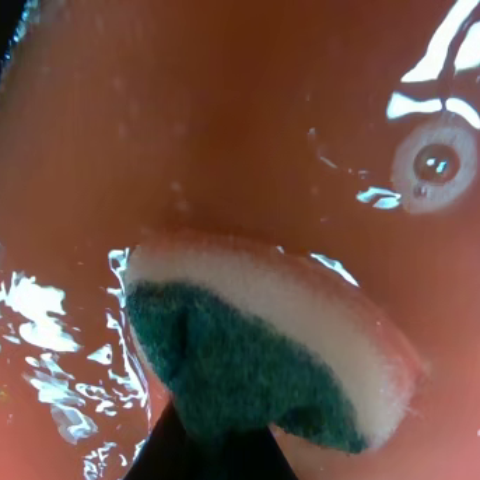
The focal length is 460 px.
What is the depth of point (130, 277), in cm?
8.3
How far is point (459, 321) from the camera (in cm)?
7.9
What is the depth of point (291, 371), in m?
0.08
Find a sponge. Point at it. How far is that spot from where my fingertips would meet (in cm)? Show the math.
Where the fingertips would meet: pixel (205, 413), depth ≈ 9.5 cm
Sponge: pixel (272, 349), depth ≈ 8.1 cm
Ahead = object depth − fingertip depth = 8.1 − 9.5 = -1.4 cm
Right of the fingertips ≈ 1.2 cm
Down from the fingertips ≈ -1.7 cm
Total distance = √(ahead² + right² + down²) = √((-1.4)² + 1.2² + (-1.7)²) = 2.5 cm
